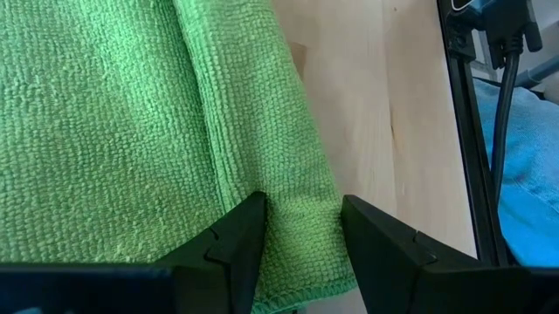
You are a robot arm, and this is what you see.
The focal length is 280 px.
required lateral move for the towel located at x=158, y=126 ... left
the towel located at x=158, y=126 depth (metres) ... 0.111
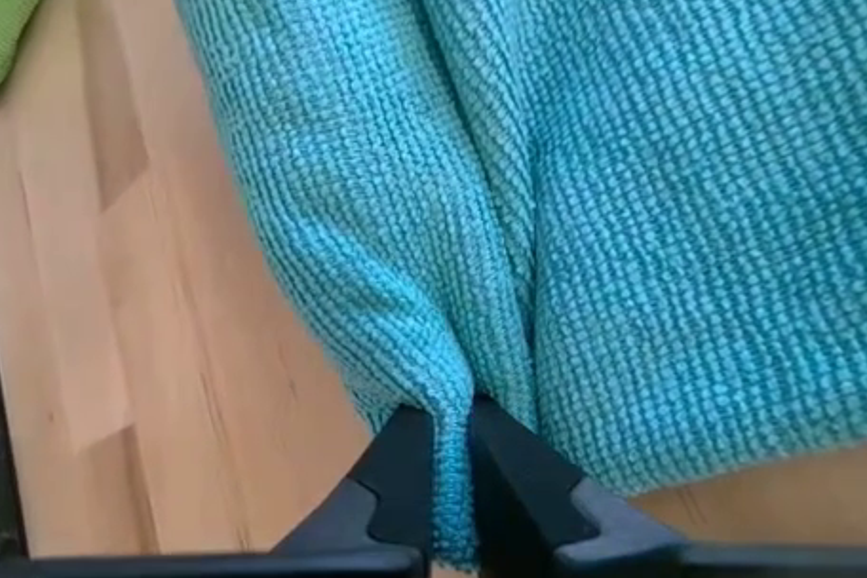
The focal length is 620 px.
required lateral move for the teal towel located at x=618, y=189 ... right
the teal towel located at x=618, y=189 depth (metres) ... 0.097
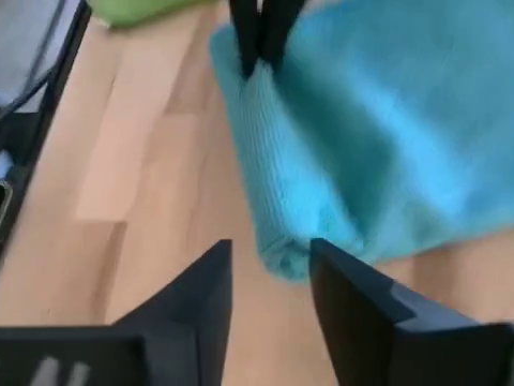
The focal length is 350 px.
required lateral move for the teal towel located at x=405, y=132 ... right
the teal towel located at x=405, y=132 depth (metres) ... 0.142
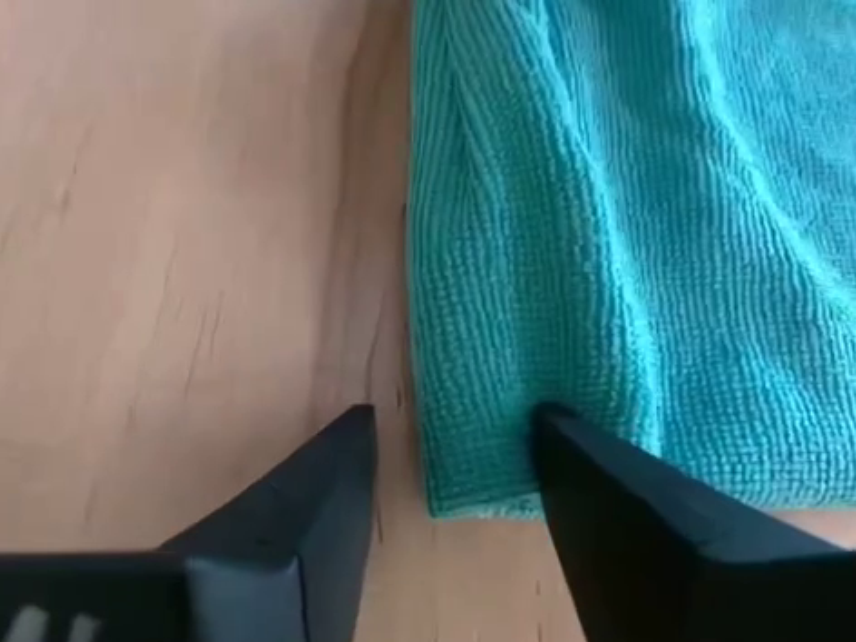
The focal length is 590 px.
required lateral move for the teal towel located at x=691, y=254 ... right
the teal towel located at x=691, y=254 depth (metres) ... 0.120
